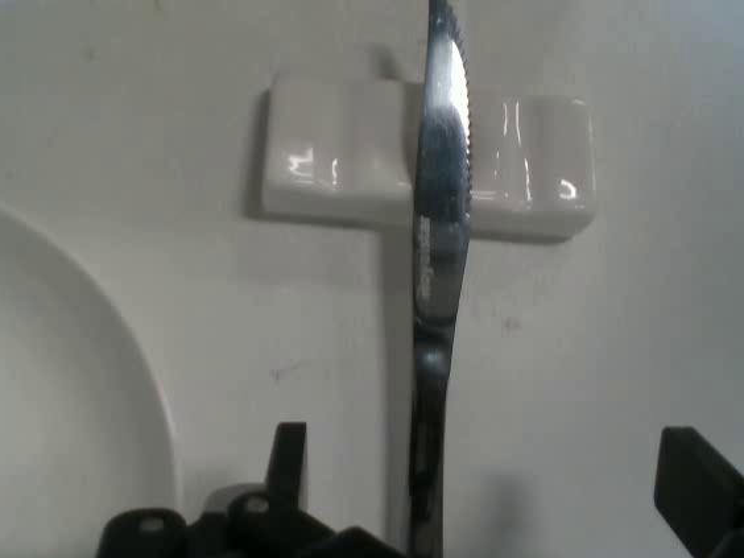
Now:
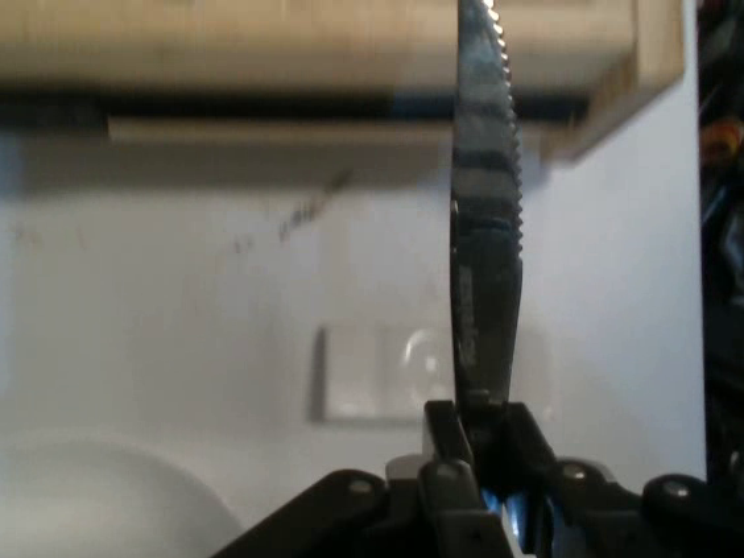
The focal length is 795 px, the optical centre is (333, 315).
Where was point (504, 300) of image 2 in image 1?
moved
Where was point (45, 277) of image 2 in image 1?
out of view
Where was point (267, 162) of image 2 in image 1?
out of view
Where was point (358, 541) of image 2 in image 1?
moved
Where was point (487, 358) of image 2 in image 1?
moved
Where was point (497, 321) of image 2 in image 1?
moved
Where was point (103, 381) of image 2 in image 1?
out of view
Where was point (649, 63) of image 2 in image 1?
out of view
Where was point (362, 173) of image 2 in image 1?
out of view
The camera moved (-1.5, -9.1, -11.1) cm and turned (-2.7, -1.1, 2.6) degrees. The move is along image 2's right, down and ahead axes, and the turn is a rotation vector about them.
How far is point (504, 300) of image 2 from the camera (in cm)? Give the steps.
Match in image 1: it moved, so can't triangulate
Depth by eye ≈ 17.8 cm
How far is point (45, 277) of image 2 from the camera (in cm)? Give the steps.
Match in image 1: out of view, so can't triangulate
Depth by eye ≈ 36.4 cm
